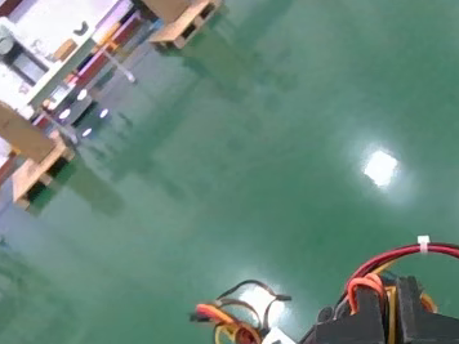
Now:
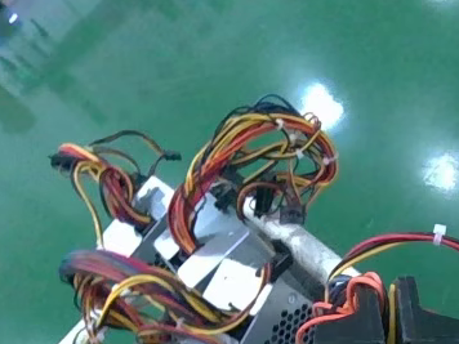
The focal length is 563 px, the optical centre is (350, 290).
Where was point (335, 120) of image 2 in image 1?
[404, 196]
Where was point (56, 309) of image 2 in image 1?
out of view
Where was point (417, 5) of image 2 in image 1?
out of view
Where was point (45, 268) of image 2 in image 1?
[137, 342]
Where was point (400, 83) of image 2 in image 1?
out of view
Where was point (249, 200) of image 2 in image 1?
hidden
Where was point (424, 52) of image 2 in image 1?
out of view
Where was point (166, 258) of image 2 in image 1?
out of view
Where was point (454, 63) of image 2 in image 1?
out of view
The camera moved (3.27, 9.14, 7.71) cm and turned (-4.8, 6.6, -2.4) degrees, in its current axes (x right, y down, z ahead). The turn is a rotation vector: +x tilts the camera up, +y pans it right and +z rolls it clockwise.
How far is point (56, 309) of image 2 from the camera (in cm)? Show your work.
Match in image 1: out of view, so can't triangulate
Estimated depth: about 258.7 cm
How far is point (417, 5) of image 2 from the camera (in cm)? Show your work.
Match in image 1: out of view, so can't triangulate
Estimated depth: about 224.8 cm
